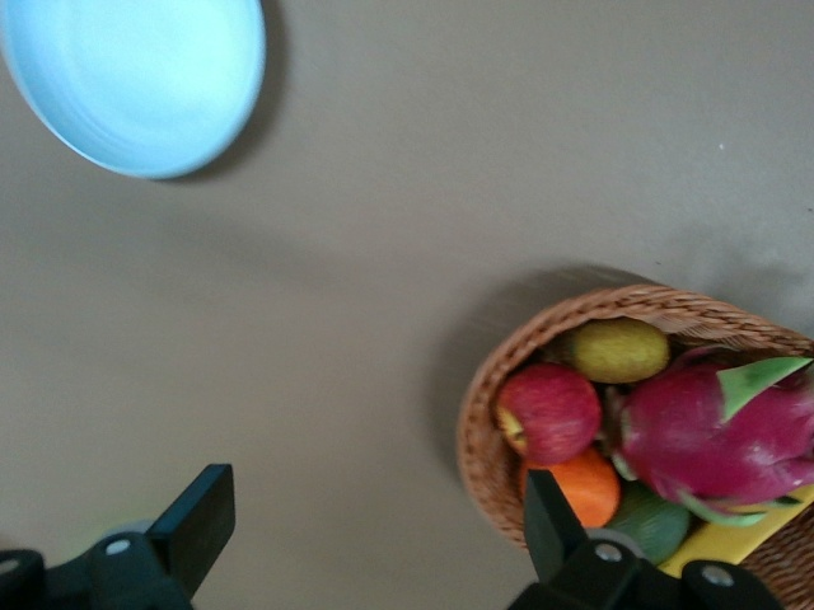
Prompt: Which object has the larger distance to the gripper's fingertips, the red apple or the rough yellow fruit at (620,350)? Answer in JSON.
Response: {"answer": "rough yellow fruit"}

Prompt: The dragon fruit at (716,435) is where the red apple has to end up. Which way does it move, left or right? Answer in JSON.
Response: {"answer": "right"}

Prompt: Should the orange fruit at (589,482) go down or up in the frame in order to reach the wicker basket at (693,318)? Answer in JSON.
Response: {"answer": "up"}

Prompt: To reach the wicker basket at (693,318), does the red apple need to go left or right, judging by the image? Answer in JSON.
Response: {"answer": "right"}

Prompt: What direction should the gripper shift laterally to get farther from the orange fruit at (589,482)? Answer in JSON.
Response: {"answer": "left"}

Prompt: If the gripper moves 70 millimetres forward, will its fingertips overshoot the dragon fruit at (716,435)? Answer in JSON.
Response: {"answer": false}

